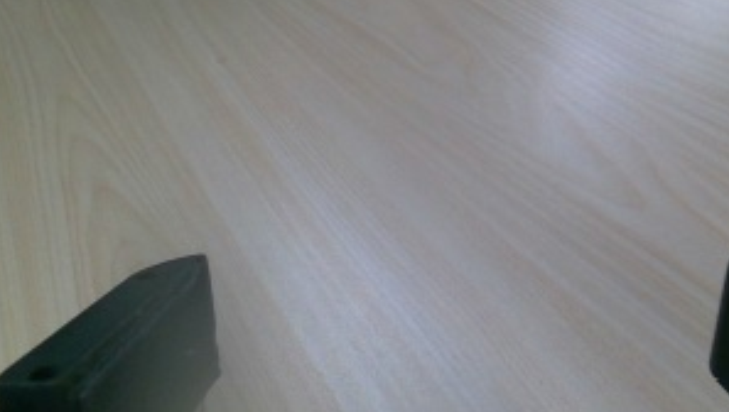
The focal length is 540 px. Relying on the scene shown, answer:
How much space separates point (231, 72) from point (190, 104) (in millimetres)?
30

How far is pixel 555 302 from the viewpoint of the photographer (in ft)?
0.55

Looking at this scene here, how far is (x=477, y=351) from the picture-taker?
0.519 feet

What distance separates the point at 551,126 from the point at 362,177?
8.5 cm

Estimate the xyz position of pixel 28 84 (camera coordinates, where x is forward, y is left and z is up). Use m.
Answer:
(0.301, 0.176, 0.063)

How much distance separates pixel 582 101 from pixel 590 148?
32mm

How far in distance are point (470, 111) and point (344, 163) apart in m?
0.06

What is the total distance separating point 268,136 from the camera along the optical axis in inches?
9.68

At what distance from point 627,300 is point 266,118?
0.569ft

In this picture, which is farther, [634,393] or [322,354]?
[322,354]

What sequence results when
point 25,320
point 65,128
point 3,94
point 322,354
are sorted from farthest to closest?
1. point 3,94
2. point 65,128
3. point 25,320
4. point 322,354

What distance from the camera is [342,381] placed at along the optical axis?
0.16 m

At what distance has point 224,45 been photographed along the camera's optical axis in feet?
1.01

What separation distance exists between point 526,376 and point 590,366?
0.02 meters

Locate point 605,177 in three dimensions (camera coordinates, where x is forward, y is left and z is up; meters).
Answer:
(0.202, -0.094, 0.011)

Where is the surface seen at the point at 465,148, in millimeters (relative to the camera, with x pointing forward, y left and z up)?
(224, -43, 24)

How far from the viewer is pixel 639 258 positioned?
17.4 centimetres

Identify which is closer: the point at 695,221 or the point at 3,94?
the point at 695,221

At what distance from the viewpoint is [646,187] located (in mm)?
196

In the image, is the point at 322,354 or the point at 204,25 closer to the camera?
the point at 322,354

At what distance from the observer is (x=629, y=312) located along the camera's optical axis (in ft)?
0.53

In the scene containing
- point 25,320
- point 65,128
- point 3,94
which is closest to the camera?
point 25,320

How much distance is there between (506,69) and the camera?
10.25 inches
